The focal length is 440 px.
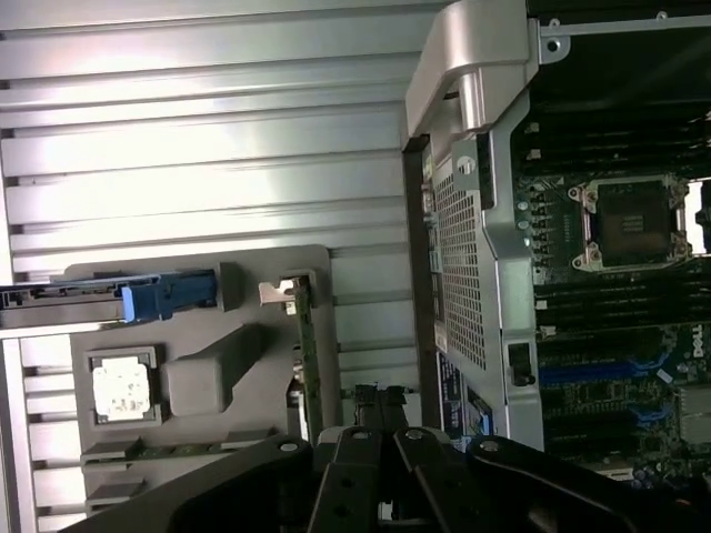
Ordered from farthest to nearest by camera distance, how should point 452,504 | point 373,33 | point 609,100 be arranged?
point 373,33 > point 609,100 > point 452,504

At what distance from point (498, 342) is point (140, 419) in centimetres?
29.0

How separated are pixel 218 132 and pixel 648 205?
35.6 cm

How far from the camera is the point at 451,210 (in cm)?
27.1

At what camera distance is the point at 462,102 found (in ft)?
0.690

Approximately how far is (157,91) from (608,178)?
14.87 inches

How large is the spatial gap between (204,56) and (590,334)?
15.43 inches

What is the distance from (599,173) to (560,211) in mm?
44

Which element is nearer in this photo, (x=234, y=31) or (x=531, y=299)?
(x=531, y=299)

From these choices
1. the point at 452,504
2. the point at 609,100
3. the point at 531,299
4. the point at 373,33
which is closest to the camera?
the point at 452,504

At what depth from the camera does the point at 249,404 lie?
1.194 ft

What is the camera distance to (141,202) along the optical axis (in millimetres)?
366

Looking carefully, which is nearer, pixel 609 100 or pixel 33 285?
pixel 33 285

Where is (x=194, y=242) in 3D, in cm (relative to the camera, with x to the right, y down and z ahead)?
(-13.4, -2.5, 36.7)

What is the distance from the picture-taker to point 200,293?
0.295 meters

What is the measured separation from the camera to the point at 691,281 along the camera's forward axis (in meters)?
0.351

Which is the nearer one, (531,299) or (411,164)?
(531,299)

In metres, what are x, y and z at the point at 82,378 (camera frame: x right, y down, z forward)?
(-0.224, 0.088, 0.357)

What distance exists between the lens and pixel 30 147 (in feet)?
1.205

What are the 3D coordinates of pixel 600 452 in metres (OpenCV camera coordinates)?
(0.200, 0.147, 0.352)

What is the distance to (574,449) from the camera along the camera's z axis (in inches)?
13.91

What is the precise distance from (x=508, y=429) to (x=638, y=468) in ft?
0.775

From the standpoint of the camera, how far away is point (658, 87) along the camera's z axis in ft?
1.021
